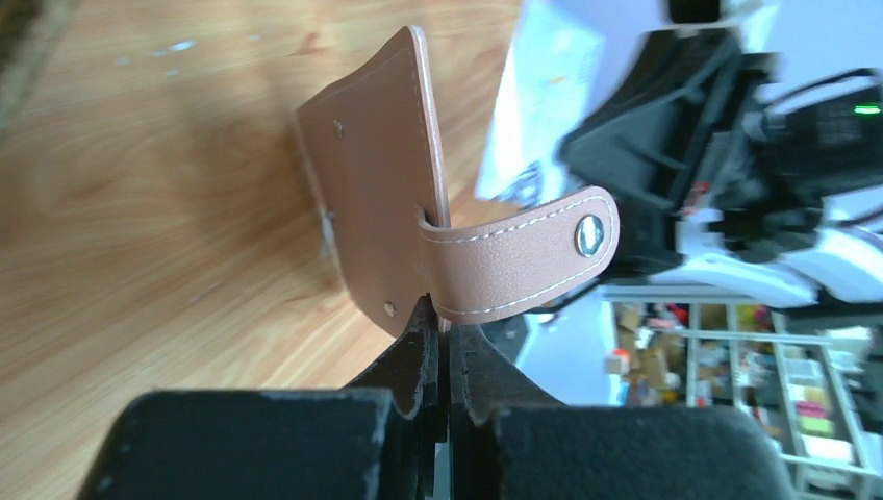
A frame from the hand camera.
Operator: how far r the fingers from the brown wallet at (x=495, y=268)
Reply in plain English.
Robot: From the end effector fingertips to the brown wallet at (x=495, y=268) it is 2.3 inches.
